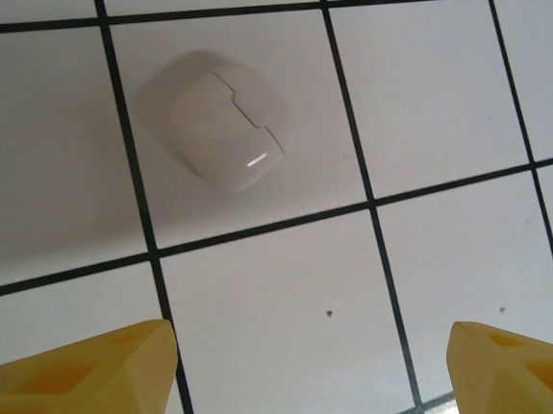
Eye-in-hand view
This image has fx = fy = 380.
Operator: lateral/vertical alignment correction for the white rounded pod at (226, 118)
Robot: Left 34 mm; up 34 mm
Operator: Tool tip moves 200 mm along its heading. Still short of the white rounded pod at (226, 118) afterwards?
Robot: No
